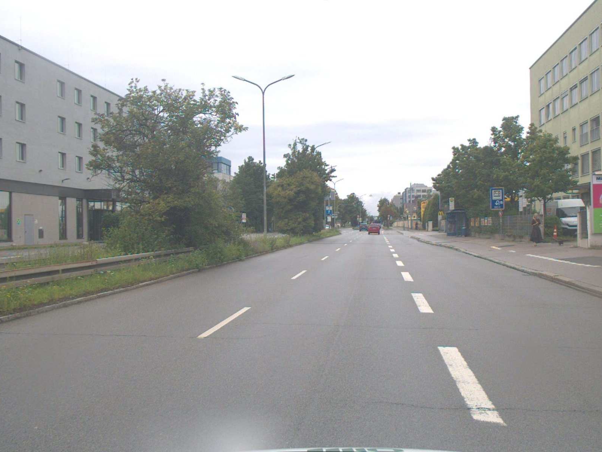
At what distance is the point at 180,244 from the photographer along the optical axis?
20.2m

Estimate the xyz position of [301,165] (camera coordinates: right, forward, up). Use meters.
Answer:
(0.10, 53.53, 5.04)

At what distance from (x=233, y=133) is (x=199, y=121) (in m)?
1.18

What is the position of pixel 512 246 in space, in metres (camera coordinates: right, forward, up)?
(12.24, 34.72, -1.12)

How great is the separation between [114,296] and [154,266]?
3.77 m

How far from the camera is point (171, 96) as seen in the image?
2025cm

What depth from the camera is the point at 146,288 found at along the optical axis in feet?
47.4

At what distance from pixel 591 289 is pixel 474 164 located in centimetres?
4217

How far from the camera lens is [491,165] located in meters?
48.6

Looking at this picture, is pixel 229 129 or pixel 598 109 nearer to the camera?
pixel 229 129

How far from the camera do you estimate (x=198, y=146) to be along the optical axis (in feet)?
62.7

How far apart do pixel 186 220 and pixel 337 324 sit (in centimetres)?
1231

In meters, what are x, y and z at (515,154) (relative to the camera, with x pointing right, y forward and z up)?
(16.37, 45.78, 5.21)

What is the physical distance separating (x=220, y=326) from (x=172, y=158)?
10542 millimetres

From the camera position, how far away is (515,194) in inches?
1781

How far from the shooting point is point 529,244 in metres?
35.3

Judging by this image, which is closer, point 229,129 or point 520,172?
point 229,129

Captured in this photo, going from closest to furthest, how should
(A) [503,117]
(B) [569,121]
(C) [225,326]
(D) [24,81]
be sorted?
(C) [225,326], (A) [503,117], (D) [24,81], (B) [569,121]

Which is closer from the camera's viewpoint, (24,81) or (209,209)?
(209,209)

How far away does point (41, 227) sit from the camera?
52.6m

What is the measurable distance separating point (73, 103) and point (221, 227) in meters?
41.9

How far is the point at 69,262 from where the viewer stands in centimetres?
1357

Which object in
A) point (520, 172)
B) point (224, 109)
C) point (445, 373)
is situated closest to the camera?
point (445, 373)
